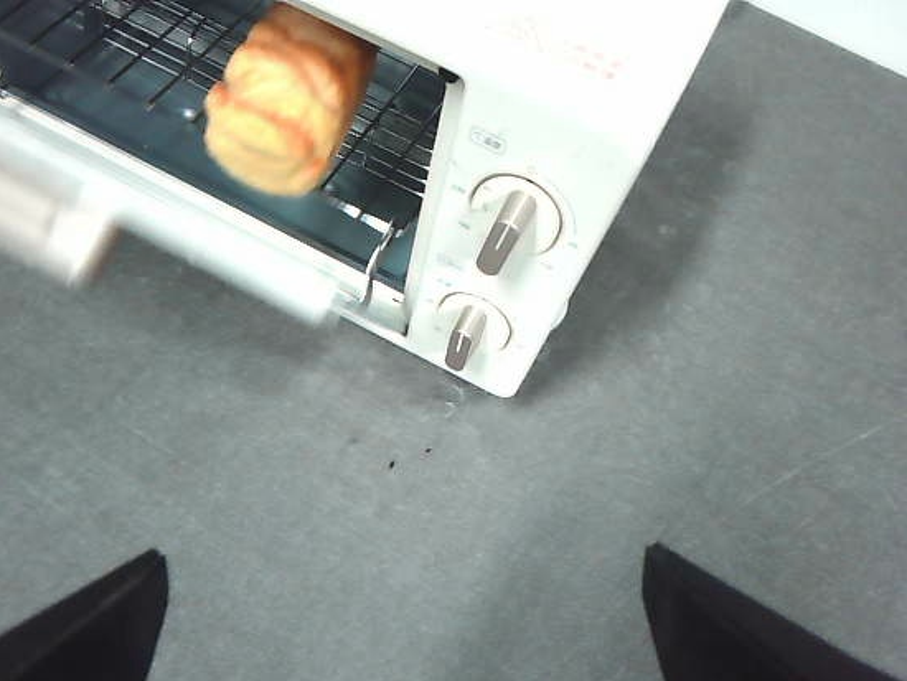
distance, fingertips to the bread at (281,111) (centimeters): 24.1
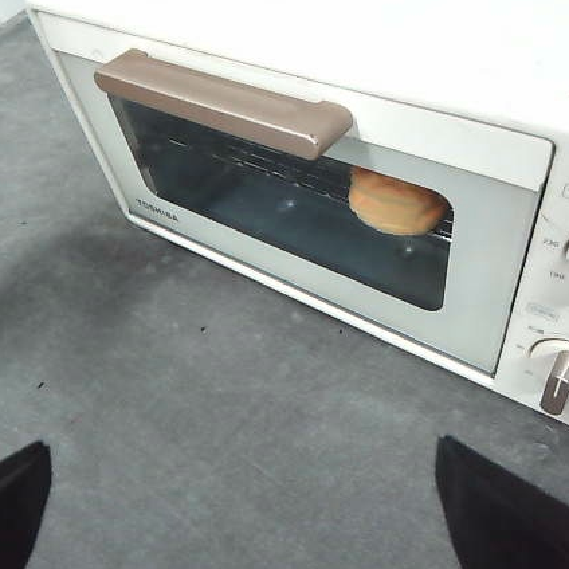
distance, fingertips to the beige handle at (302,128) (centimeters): 16.9
